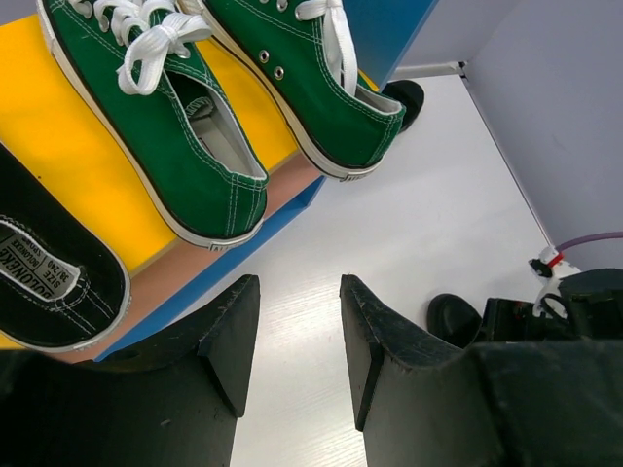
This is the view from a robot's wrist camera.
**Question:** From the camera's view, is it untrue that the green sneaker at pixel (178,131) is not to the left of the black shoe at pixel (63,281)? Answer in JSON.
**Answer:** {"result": "no"}

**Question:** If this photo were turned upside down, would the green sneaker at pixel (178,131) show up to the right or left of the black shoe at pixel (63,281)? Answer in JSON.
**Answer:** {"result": "left"}

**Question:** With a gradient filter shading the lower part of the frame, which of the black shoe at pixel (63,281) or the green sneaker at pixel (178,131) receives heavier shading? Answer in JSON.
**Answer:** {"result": "the black shoe"}

